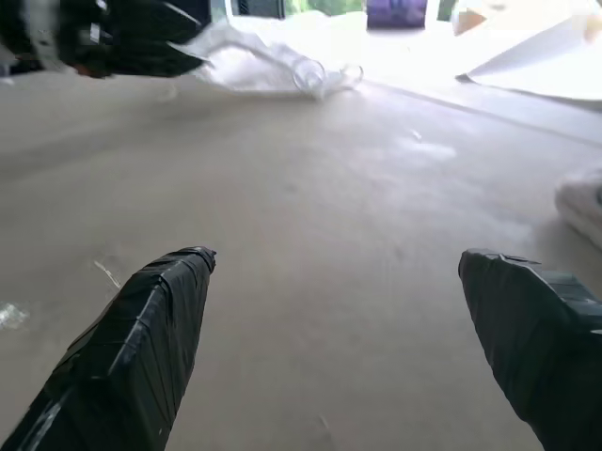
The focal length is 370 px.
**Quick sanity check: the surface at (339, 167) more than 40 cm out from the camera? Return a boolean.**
False

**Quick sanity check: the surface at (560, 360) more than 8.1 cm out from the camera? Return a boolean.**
False

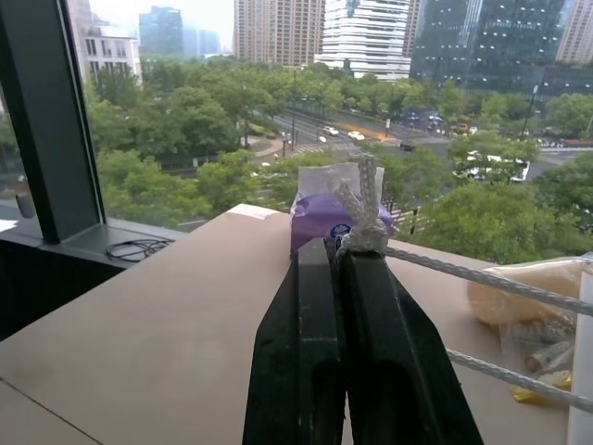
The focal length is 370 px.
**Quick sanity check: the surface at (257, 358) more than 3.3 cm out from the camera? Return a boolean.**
True

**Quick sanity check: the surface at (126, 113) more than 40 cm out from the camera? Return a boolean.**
True

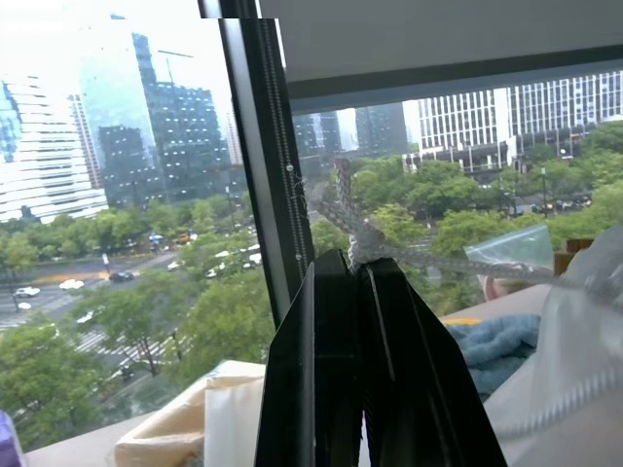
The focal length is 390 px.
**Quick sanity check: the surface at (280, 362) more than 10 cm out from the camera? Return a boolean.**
False

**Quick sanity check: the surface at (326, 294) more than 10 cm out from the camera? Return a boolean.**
False

